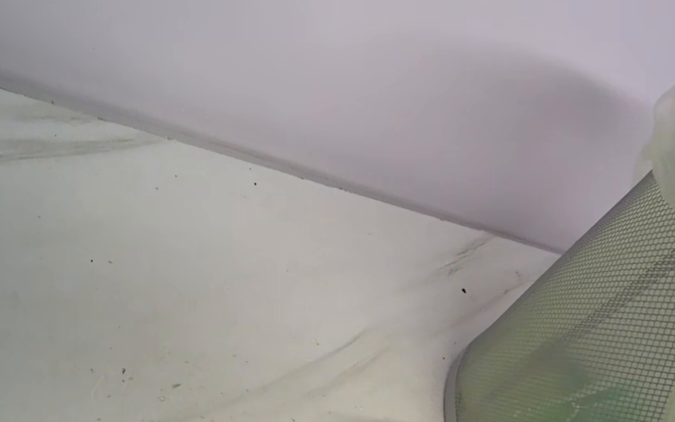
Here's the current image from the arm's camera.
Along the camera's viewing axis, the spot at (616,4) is 19.4 inches out.
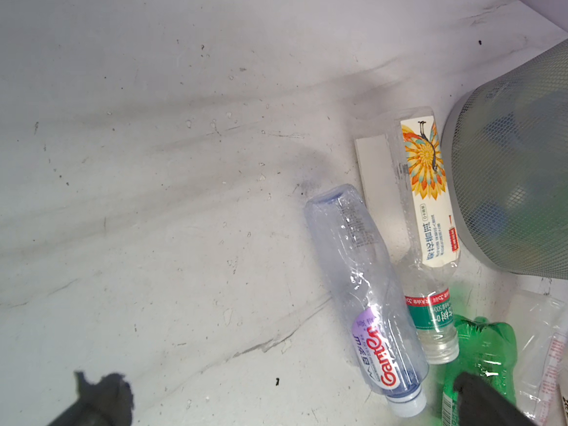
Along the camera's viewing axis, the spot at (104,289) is 9.0 inches out.
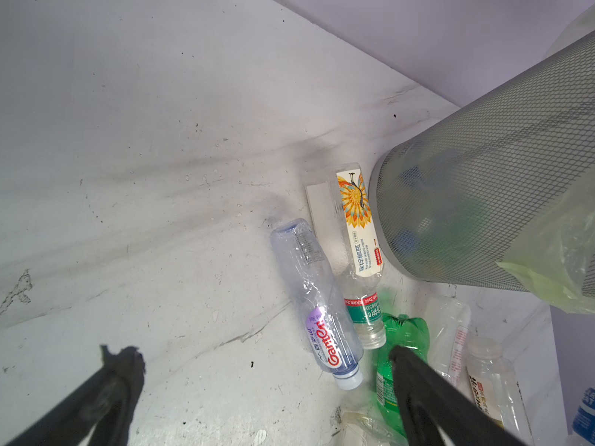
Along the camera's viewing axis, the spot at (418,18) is 16.7 inches out.
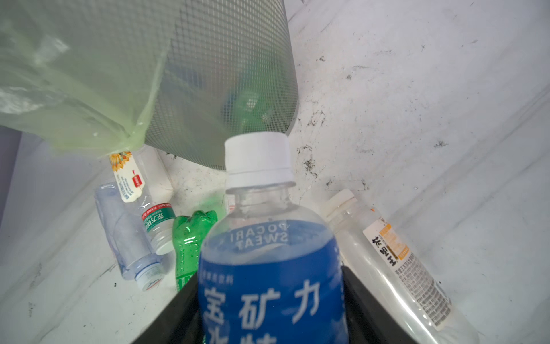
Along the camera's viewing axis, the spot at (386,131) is 10.1 inches out.
